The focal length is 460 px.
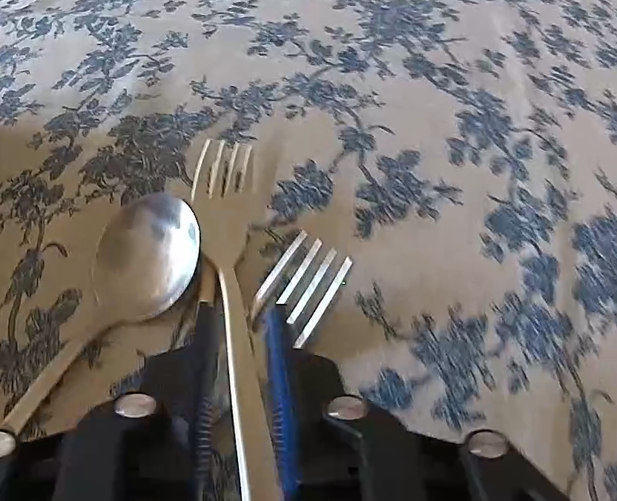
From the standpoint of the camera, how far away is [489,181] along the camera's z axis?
206mm

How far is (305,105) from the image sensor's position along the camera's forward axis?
228mm

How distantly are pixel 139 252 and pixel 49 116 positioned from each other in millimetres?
123

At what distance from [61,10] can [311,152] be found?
260 mm

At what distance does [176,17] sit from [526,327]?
0.930ft

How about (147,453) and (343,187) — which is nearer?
(147,453)

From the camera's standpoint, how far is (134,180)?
0.20 m

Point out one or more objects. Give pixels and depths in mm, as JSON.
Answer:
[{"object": "tablecloth", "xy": [466, 121], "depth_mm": 228}, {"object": "pale fork", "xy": [235, 300], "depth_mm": 161}, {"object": "metal spoon", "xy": [147, 256], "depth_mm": 164}]

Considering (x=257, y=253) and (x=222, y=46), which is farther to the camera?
(x=222, y=46)

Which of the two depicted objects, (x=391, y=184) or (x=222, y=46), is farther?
(x=222, y=46)

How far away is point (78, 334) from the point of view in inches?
6.05

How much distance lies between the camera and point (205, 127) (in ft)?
0.71

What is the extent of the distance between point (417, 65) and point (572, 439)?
0.21 meters

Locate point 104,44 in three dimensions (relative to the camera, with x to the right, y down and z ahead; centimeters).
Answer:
(-13.4, -13.8, 26.1)

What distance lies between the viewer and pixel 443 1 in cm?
30.9

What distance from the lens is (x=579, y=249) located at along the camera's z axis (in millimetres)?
187

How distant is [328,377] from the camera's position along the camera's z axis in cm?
9.9

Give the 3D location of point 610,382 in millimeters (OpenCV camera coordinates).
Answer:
(125, 56, 152)
